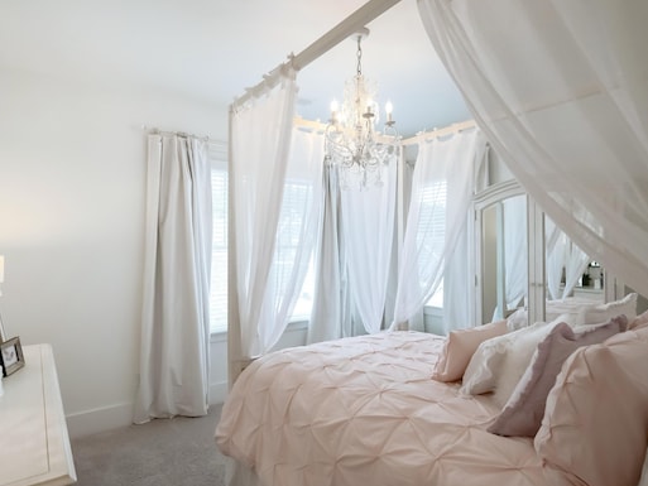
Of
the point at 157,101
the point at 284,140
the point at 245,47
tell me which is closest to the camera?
the point at 284,140

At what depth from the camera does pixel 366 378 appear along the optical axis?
1.86m

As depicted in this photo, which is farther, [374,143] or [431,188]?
[431,188]

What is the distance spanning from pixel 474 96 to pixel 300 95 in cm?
244

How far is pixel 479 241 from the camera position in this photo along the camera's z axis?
328 centimetres

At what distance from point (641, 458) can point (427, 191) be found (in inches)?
101

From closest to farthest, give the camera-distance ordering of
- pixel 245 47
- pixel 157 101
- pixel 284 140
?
pixel 284 140
pixel 245 47
pixel 157 101

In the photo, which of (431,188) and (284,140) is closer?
(284,140)

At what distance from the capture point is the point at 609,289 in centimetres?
234

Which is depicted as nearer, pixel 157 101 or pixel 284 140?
pixel 284 140

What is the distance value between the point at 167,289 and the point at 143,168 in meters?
1.06

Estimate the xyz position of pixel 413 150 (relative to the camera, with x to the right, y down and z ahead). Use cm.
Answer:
(100, -103, 437)

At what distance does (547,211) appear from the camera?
105 centimetres

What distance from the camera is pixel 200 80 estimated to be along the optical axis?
3013 millimetres

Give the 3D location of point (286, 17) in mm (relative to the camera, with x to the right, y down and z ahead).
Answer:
(-219, -1286, 2172)

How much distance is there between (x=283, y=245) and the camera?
2649mm

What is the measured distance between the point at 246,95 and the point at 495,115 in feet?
5.47

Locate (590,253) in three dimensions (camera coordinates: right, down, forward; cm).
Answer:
(68, 3, 103)

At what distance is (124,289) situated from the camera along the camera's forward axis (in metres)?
3.14

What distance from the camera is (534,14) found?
979mm

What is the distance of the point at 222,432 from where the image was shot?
80.3 inches

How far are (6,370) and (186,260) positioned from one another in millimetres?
1576

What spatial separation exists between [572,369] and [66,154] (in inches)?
134
